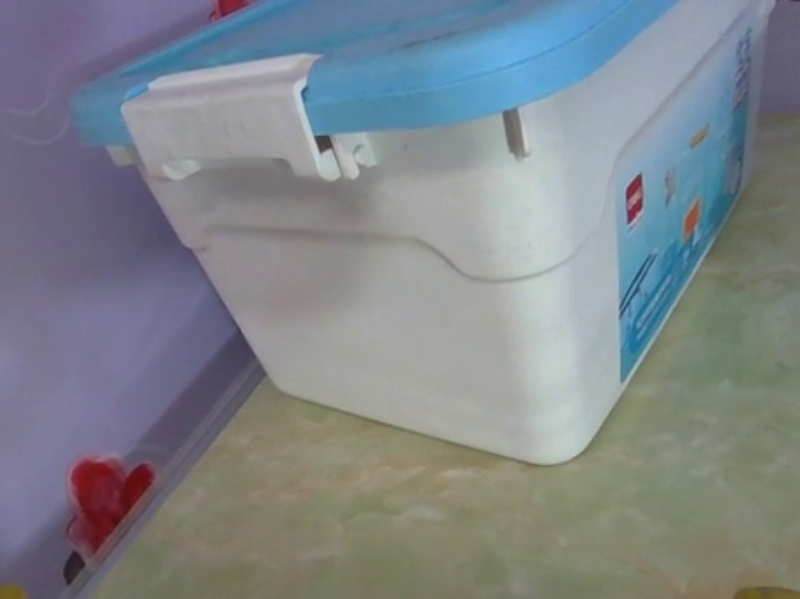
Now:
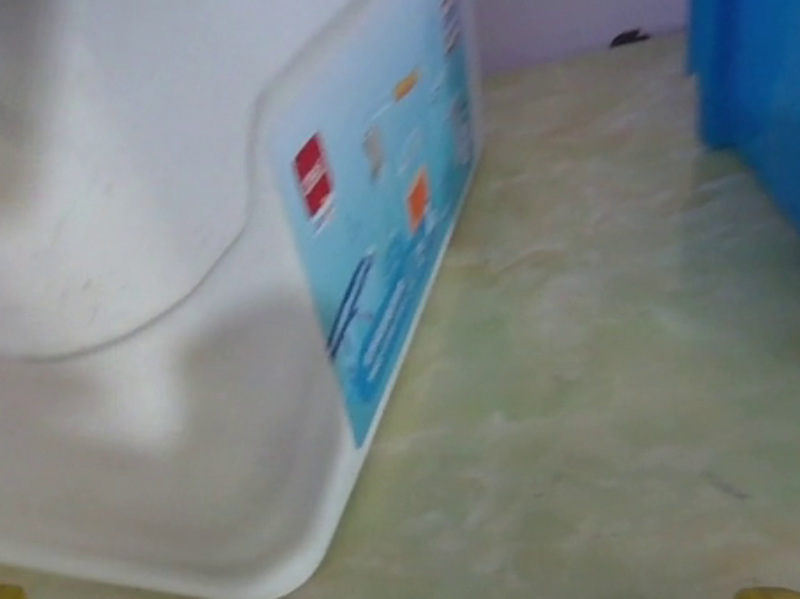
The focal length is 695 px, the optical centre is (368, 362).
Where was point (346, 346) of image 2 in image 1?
[629, 311]
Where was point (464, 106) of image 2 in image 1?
[740, 148]
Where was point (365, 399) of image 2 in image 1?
[632, 350]
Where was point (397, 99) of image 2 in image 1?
[692, 147]
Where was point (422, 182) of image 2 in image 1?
[696, 207]
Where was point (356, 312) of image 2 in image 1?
[639, 290]
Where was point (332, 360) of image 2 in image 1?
[620, 317]
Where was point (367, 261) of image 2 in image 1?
[652, 257]
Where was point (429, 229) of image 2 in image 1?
[694, 242]
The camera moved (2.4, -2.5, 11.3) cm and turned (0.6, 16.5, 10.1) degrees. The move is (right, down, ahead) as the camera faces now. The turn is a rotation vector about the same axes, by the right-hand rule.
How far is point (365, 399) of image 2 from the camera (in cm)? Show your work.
In image 1: (632, 350)
Lens distortion: small
Without the rotation = (632, 350) rotated by (-0.6, -16.5, -10.1) degrees = (416, 332)
Shift in y = 332 - 399 = -67 px
Pixels from centre = 332 - 362 = -30 px
Depth = (focal length * move down - pixels from centre * move ahead) / shift = (695 * (-2.5) - (-30) * 11.3) / (-67) = (-1737.5 - (-339)) / (-67) = -1398.5 / (-67) = 20.9 cm
